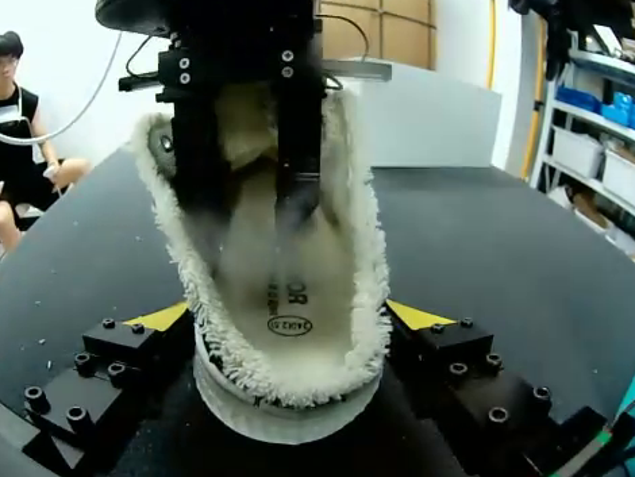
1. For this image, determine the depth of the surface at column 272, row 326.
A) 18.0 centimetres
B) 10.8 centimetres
B
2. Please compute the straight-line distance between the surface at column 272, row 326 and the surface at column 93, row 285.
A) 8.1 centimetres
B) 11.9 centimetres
B
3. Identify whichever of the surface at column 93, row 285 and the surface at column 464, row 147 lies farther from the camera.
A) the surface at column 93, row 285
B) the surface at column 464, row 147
B
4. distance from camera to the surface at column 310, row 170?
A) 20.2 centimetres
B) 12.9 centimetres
B
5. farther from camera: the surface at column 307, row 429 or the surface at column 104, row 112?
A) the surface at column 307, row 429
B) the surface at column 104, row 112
B
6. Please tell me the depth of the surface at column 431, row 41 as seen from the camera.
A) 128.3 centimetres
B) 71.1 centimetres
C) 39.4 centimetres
A
